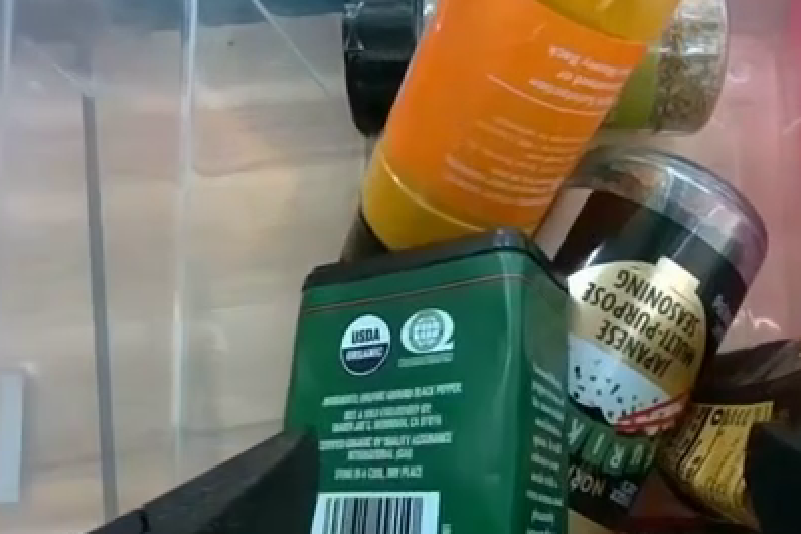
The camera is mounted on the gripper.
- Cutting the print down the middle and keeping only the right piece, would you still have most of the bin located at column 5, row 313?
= no
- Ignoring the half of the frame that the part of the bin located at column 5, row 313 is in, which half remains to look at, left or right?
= right
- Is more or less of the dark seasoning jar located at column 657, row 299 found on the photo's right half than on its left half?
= more
